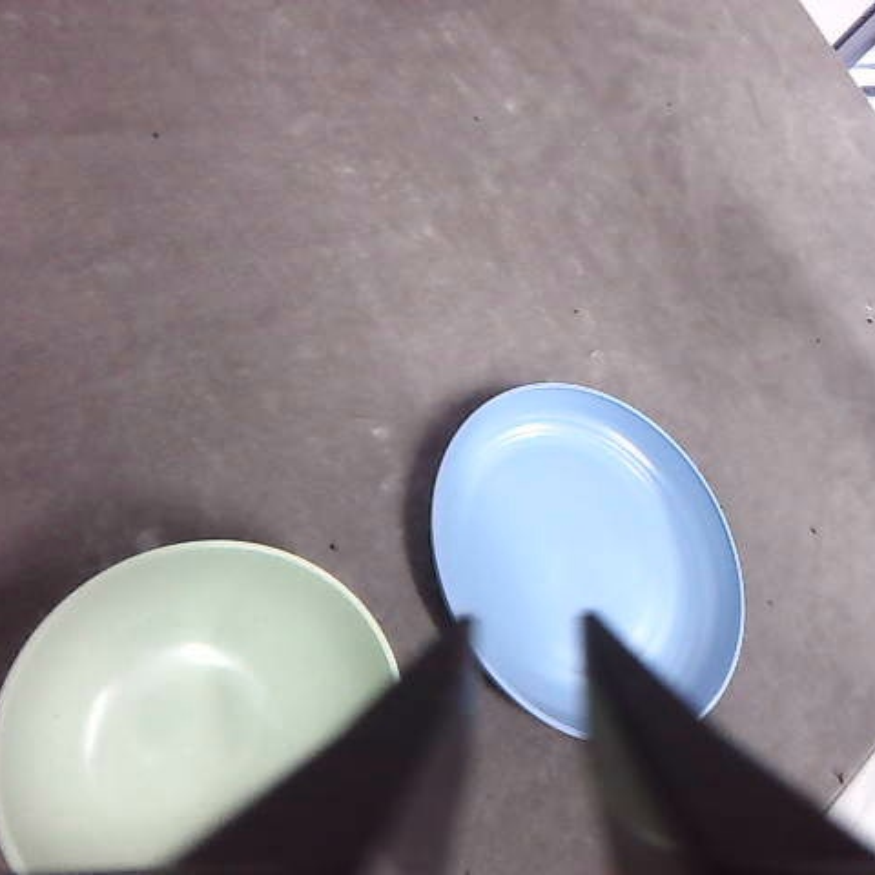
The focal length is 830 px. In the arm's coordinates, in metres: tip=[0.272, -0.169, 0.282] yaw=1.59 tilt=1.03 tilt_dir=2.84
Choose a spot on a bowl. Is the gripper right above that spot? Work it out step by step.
Bowl: at (188, 702)
Spot straight below the gripper: (217, 863)
Error right in the picture: about -0.024 m
Error up in the picture: about 0.056 m
Picture right, in the arm's axes = (cos(yaw), sin(yaw)) = (cos(1.59), sin(1.59)) = (-0.019, 1.000)
Picture up, in the arm's axes = (-sin(yaw), cos(yaw)) = (-1.000, -0.019)
Move = error right * picture right + error up * picture up = -0.024 * (-0.019, 1.000) + 0.056 * (-1.000, -0.019) = (-0.056, -0.025) m
Goal = tip + move = (0.272, -0.169) + (-0.056, -0.025) = (0.216, -0.194) m
Length of the move = sqrt((-0.056)^2 + (-0.025)^2) = 0.061 m
Lined up (within 0.02 m)? 0.061 >= 0.02, so no
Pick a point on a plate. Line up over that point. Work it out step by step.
Plate: at (589, 549)
Spot straight below the gripper: (217, 863)
Error right in the picture: about 0.167 m
Error up in the picture: about 0.165 m
Picture right, in the arm's axes = (cos(yaw), sin(yaw)) = (cos(1.59), sin(1.59)) = (-0.019, 1.000)
Picture up, in the arm's axes = (-sin(yaw), cos(yaw)) = (-1.000, -0.019)
Move = error right * picture right + error up * picture up = 0.167 * (-0.019, 1.000) + 0.165 * (-1.000, -0.019) = (-0.168, 0.164) m
Goal = tip + move = (0.272, -0.169) + (-0.168, 0.164) = (0.104, -0.005) m
Length of the move = sqrt((-0.168)^2 + 0.164^2) = 0.235 m
Already lined up (within 0.02 m)? 0.235 >= 0.02, so no
